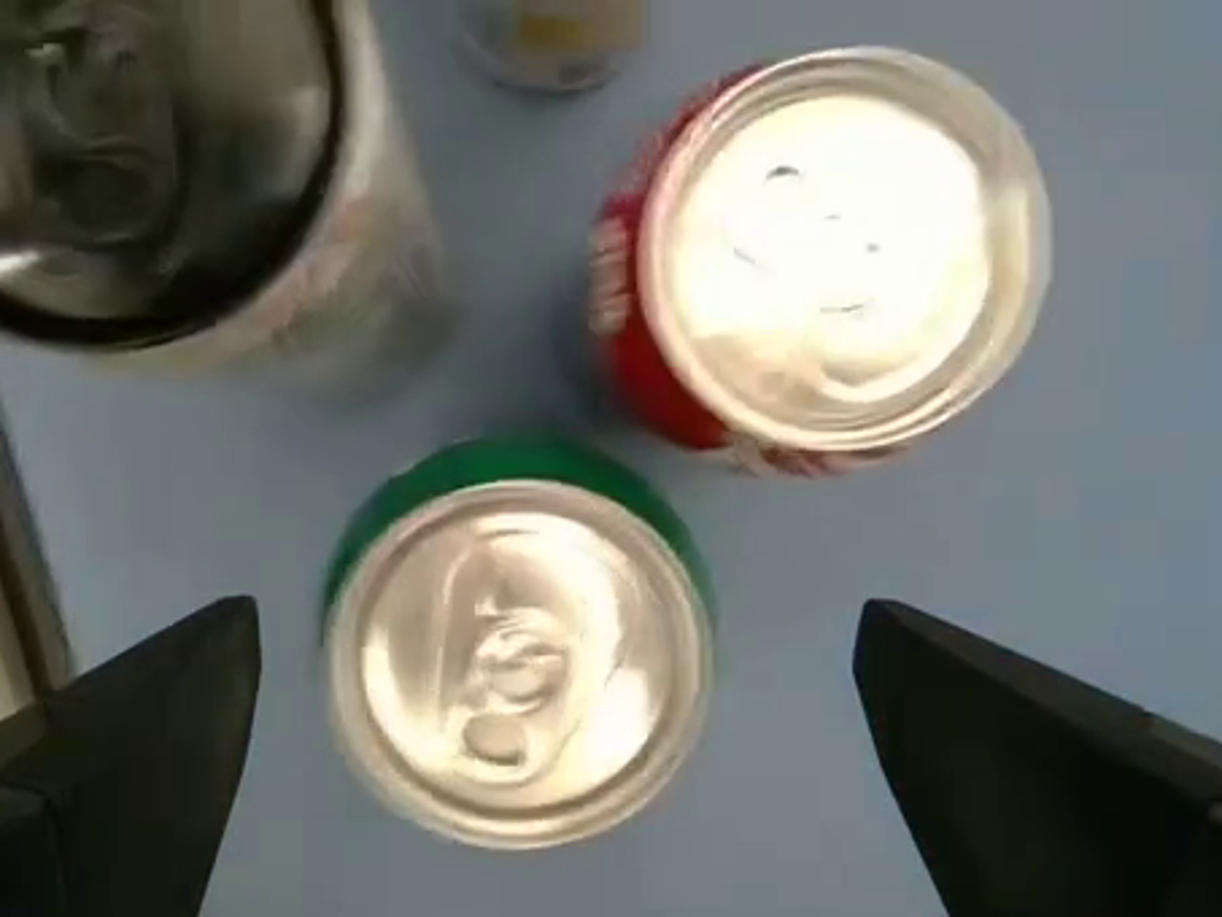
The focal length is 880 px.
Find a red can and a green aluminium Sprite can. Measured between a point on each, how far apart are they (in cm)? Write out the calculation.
Red can: at (826, 225), depth ≈ 11.9 cm
Green aluminium Sprite can: at (519, 605), depth ≈ 12.1 cm
Gap across the image ≈ 6.7 cm
Depth gap = 12.1 − 11.9 = 0.2 cm
Total distance = √(gap across the image² + depth gap²) = √(6.7² + 0.2²) = 6.7 cm
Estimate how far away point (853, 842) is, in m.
0.249
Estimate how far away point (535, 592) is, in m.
0.121
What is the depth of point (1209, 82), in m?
0.230
